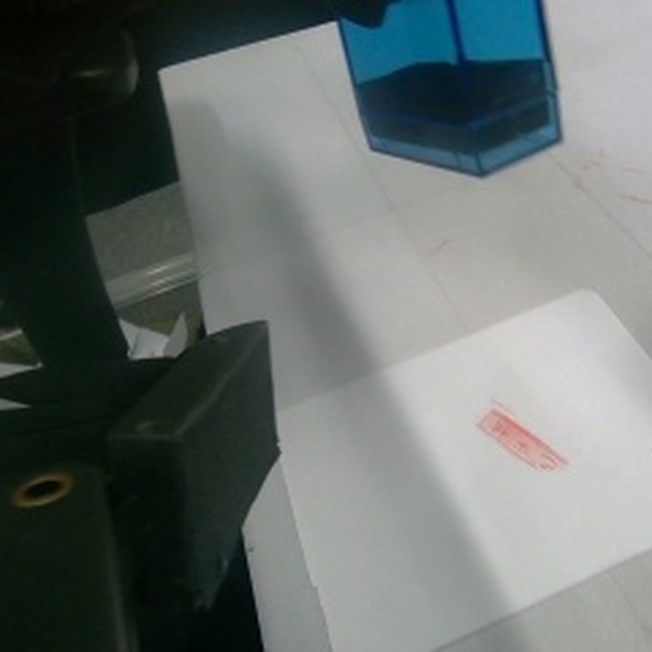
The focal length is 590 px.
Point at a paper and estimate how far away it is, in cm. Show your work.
Location: (487, 482)
Endpoints: (433, 351), (534, 603)
Apparent size = sqrt((534 - 433)^2 + (603 - 351)^2) = 271 px
Real size ≈ 10.3 cm
Depth = focal length * real size / apparent size = 590 * 10.3 / 271 = 22.4 cm
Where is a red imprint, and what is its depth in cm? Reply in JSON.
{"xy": [501, 427], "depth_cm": 22.1}
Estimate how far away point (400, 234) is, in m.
0.298
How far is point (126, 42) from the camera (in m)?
0.348
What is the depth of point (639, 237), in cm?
27.4
